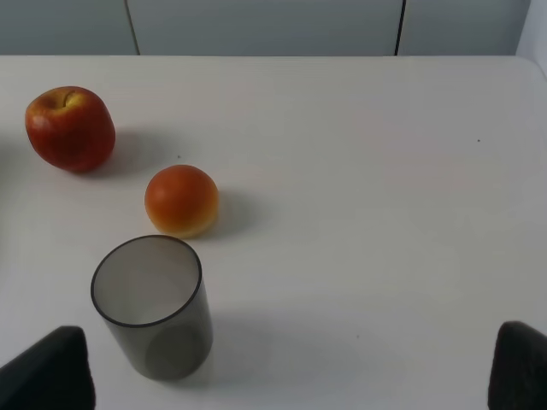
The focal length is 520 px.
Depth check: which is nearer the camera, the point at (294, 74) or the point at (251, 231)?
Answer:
The point at (251, 231)
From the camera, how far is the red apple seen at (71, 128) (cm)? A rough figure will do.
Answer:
About 47 cm
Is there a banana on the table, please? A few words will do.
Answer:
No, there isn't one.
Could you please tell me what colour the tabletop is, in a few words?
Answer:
White or off-white
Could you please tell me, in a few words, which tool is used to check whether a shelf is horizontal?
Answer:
A spirit level
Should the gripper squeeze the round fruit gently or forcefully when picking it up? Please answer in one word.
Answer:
Gently
